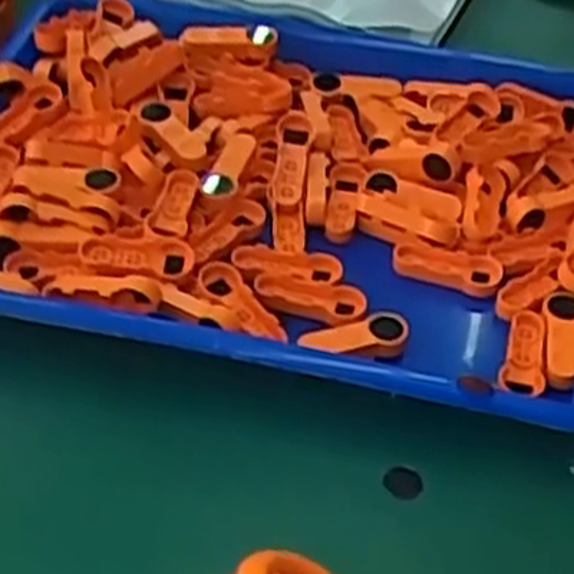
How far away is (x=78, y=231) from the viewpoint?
1.529 feet

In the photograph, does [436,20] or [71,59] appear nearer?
[71,59]

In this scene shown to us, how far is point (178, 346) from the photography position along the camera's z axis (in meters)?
0.417

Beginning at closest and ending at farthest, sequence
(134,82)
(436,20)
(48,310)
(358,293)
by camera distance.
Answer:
1. (48,310)
2. (358,293)
3. (134,82)
4. (436,20)

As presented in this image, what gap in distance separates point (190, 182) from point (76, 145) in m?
0.056

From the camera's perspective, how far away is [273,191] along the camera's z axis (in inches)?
19.74

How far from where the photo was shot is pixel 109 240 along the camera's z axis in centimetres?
46.0

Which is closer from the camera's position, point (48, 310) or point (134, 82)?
point (48, 310)

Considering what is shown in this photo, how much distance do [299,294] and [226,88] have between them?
0.425ft

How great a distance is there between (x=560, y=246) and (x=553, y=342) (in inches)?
3.00

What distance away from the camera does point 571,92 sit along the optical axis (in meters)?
0.567

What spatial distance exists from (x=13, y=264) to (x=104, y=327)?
6.9 centimetres

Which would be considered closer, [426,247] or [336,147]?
[426,247]

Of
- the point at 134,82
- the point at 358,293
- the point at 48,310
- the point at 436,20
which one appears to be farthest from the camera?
the point at 436,20

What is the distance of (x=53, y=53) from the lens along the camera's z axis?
21.06 inches

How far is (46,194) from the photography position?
46.9 cm

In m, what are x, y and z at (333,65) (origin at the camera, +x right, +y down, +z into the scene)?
(0.025, -0.118, 0.563)

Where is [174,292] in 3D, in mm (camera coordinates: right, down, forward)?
(-48, 2, 446)

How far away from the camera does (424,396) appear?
41.2cm

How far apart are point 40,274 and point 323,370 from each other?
0.135 meters

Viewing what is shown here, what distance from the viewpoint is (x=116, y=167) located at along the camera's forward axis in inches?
19.35

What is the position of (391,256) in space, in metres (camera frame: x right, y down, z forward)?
(0.049, -0.014, 0.488)

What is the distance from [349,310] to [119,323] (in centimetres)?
10.2
